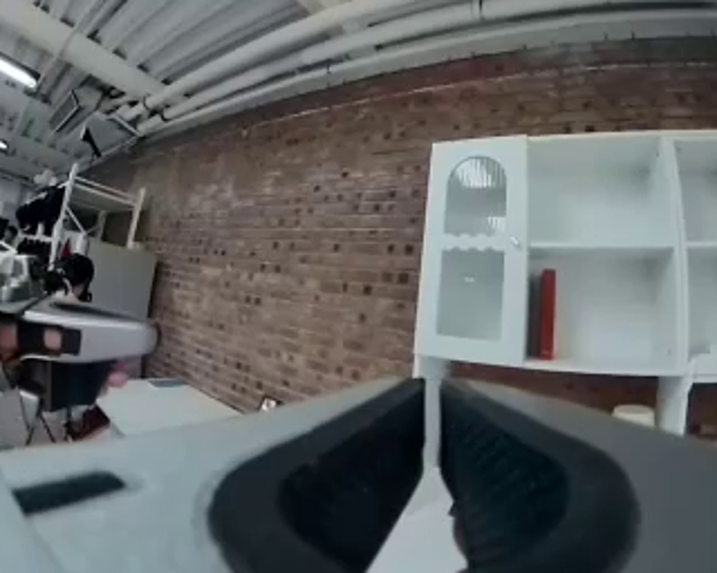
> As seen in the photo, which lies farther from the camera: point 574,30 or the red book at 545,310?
Point 574,30
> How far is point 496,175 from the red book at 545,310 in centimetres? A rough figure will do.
Around 42 cm
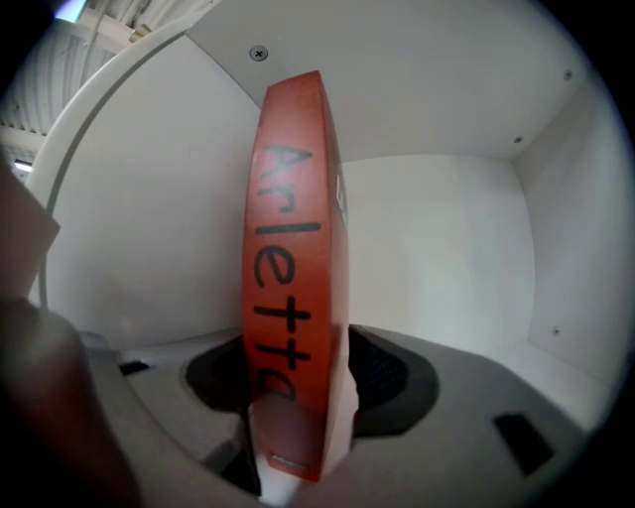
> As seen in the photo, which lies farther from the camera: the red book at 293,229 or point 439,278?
Point 439,278
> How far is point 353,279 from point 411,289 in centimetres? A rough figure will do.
Around 8 cm
